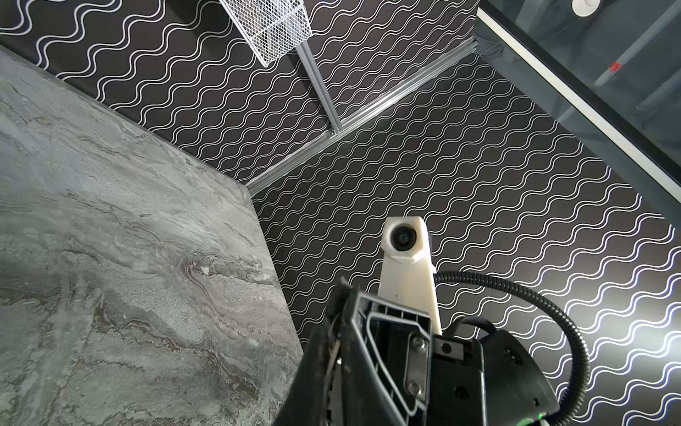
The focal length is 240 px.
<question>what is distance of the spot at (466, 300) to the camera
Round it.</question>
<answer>61 centimeters.</answer>
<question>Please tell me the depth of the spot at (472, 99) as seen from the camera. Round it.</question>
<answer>75 centimeters.</answer>
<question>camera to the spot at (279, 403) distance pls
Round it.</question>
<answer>49 centimeters.</answer>
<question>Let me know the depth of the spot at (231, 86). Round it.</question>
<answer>59 centimeters.</answer>
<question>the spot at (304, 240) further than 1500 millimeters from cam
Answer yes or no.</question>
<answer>No.</answer>
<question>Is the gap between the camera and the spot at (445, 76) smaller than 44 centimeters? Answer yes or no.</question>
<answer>No.</answer>
